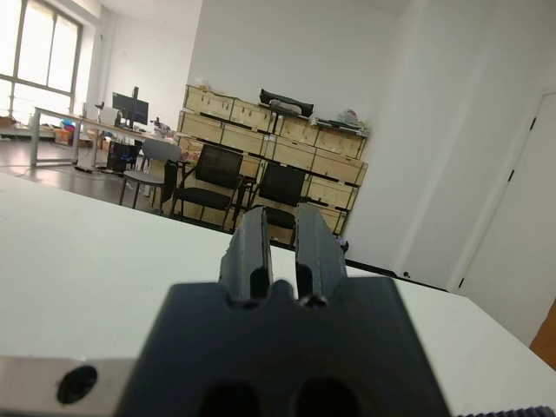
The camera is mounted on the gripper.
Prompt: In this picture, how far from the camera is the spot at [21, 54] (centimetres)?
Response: around 334.5 centimetres

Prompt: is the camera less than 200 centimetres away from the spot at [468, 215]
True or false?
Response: false

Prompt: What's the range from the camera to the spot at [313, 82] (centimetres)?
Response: around 280.5 centimetres

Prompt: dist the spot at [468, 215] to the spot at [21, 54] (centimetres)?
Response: around 602.7 centimetres

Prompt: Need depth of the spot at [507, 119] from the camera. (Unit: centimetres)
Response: around 244.9 centimetres

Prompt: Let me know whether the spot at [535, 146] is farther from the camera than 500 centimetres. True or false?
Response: false

